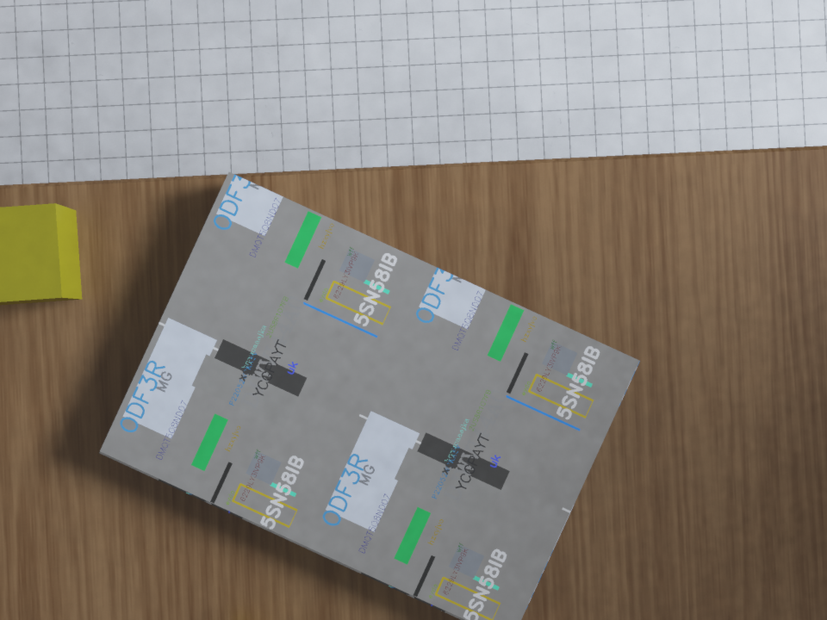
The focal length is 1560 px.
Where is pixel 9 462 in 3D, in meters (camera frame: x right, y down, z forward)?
(-0.189, 0.072, 0.730)

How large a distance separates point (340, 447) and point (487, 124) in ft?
2.34

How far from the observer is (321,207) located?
2.397 ft

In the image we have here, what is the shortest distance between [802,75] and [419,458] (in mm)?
801

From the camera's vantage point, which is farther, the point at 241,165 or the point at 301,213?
the point at 241,165

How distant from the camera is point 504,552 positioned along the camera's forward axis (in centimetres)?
70.2

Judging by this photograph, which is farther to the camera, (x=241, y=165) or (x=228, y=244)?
(x=241, y=165)

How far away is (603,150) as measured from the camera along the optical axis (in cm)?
137.3

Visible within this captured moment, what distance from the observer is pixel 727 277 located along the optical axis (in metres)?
0.73

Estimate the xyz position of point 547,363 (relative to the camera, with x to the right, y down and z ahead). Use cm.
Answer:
(6.1, 2.4, 70.3)

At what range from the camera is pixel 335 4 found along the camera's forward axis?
1.37m

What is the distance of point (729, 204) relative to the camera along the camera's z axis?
731 mm

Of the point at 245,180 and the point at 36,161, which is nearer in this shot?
the point at 245,180

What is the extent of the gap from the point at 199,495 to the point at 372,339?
105 millimetres

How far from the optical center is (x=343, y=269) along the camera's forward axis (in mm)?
703

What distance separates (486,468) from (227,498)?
0.385 ft

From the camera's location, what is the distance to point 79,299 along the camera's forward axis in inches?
28.62

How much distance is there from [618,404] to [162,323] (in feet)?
0.69

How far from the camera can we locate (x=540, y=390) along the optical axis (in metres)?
0.70

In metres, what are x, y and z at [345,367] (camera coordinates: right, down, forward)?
(-0.031, 0.026, 0.703)

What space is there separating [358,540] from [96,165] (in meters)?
0.75
